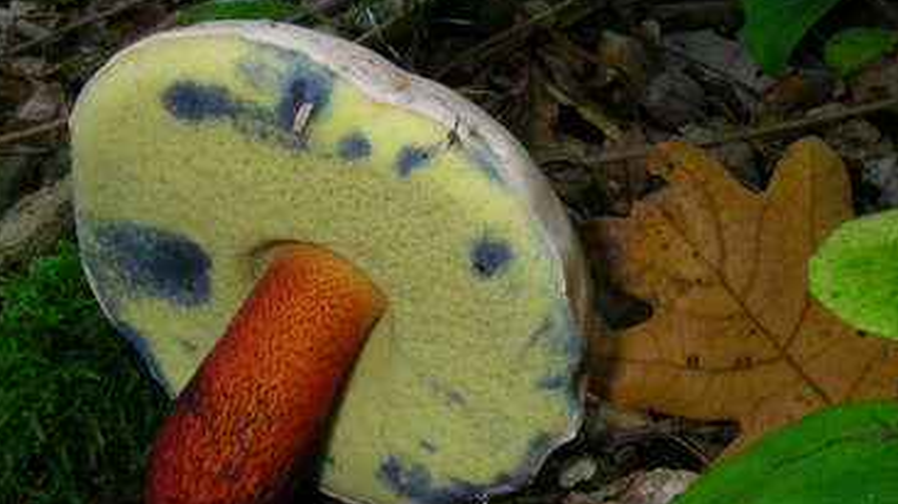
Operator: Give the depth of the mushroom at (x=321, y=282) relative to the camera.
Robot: 27.3 centimetres.
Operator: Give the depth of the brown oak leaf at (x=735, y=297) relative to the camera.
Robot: 28.6 centimetres.
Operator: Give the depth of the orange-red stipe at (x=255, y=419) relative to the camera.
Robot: 27.5 centimetres.
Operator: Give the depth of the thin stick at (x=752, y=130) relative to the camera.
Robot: 34.7 centimetres.
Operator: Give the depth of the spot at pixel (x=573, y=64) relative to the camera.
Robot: 40.4 centimetres.
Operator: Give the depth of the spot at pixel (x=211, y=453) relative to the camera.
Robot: 27.5 centimetres.
